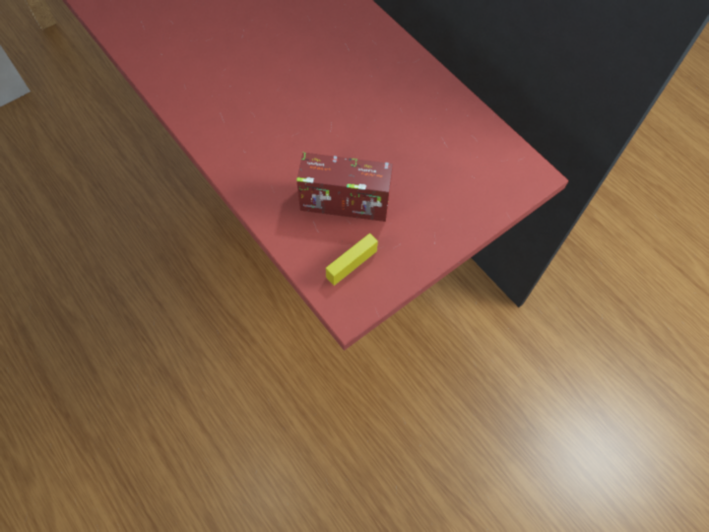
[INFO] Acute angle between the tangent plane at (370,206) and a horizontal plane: 90°
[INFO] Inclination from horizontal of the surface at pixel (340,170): 0°
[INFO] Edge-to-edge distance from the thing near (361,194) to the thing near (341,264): 4.9 cm
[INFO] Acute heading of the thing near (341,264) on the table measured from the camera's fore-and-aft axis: 46°
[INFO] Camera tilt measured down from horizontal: 64°
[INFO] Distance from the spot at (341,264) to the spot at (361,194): 12.6 cm
